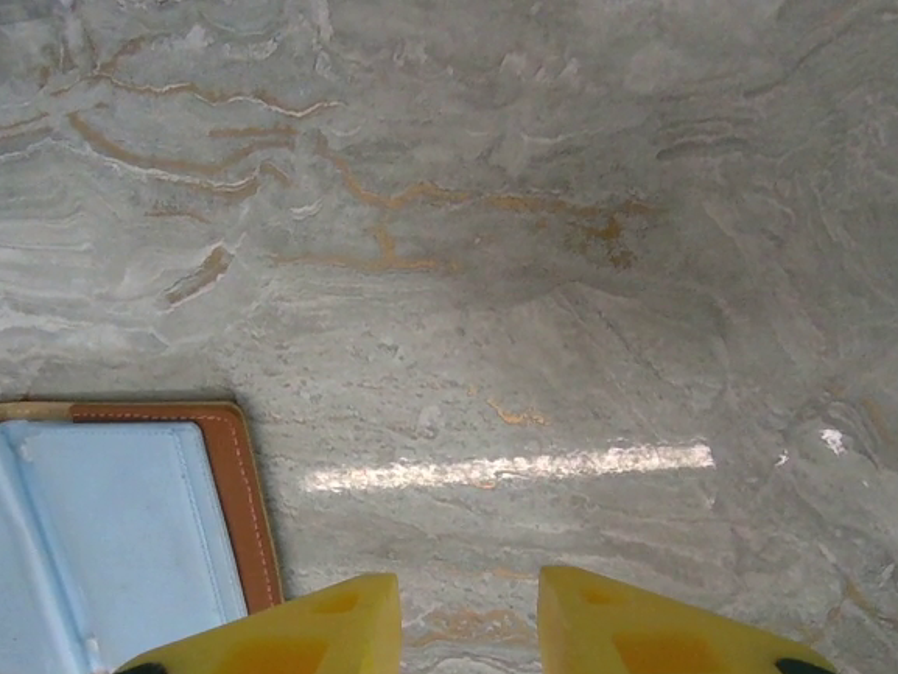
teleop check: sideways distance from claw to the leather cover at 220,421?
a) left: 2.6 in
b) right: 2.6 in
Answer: a
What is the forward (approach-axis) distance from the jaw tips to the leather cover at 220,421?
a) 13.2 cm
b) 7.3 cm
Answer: b
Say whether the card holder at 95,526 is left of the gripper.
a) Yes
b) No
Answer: a
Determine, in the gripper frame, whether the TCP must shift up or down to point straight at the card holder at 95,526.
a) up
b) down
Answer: b
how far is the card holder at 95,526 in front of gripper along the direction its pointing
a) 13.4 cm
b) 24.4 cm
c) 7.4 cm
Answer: c
